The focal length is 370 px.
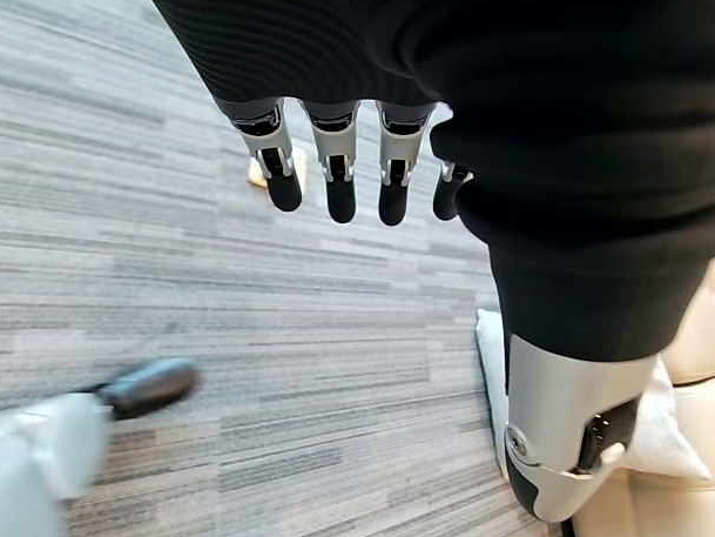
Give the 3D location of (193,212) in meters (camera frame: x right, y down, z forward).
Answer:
(-0.285, -0.097, 0.647)

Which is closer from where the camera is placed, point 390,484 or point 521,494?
point 521,494

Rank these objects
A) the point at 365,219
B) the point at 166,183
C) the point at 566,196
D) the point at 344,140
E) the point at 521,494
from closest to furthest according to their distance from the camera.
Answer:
1. the point at 566,196
2. the point at 521,494
3. the point at 344,140
4. the point at 166,183
5. the point at 365,219

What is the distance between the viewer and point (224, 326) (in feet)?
2.05

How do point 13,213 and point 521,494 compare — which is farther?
point 13,213

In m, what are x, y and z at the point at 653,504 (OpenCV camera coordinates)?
(0.634, 0.506, 0.735)

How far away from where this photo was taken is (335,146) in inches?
6.23

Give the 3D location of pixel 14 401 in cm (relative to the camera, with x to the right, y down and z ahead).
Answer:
(-44.2, 17.2, 46.8)

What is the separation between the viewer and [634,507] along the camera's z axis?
762mm

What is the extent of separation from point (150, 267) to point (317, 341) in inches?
12.30

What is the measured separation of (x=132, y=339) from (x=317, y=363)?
309 mm

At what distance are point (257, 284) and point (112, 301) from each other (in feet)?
0.72

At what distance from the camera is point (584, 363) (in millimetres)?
57

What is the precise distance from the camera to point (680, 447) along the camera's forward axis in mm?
661

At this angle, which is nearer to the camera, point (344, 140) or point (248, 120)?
point (248, 120)

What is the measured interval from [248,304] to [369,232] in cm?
32.8

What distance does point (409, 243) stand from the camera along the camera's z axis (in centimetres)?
90.2

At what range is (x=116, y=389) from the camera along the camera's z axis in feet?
1.54

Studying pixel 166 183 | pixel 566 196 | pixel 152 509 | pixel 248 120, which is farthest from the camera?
pixel 166 183

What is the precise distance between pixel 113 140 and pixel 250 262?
287mm

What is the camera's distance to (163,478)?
1.729 ft

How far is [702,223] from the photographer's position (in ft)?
0.15

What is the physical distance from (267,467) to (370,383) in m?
0.25
